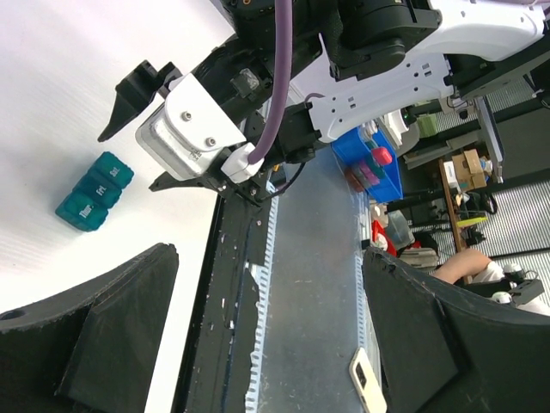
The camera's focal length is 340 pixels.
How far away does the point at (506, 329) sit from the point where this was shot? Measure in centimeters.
Looks like 5.7 centimeters.

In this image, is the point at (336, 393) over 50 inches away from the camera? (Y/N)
N.

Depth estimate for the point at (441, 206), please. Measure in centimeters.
Looks like 360.6 centimeters.

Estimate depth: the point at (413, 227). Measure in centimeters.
380.1 centimeters from the camera.

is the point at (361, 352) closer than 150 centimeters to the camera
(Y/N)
Y.

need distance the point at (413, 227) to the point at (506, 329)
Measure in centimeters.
My estimate is 404.5 centimeters.

